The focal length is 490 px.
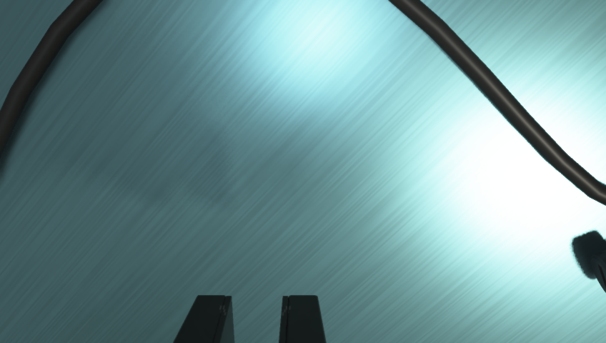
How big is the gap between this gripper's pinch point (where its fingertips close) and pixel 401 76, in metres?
0.08

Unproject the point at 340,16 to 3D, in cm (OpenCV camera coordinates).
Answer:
(1.0, -4.1, 13.0)

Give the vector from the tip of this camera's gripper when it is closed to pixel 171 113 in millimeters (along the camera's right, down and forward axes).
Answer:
(-29, -51, 42)

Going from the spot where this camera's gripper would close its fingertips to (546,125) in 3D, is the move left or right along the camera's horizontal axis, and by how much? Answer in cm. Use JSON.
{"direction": "right", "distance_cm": 7.7}

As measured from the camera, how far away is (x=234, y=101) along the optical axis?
0.455ft

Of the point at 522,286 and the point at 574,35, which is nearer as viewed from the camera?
the point at 574,35

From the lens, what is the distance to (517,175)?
5.61 inches

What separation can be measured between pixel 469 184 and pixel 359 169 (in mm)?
33

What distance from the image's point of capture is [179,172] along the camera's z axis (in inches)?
5.75

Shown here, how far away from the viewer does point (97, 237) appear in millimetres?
154

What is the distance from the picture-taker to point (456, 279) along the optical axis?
0.505ft

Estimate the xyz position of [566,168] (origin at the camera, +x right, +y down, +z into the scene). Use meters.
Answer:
(0.073, -0.001, 0.136)

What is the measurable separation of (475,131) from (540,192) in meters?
0.03

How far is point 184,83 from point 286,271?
66 mm

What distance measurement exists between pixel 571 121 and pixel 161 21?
117 mm

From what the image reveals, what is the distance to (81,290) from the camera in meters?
0.16

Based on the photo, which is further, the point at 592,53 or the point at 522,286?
the point at 522,286

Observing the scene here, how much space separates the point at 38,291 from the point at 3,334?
0.02 meters

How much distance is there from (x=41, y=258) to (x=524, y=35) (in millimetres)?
159

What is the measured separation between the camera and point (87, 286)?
0.523 feet

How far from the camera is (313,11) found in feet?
0.43

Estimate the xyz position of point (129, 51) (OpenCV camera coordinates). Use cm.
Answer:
(-4.8, -3.3, 13.5)

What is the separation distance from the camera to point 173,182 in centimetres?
14.7
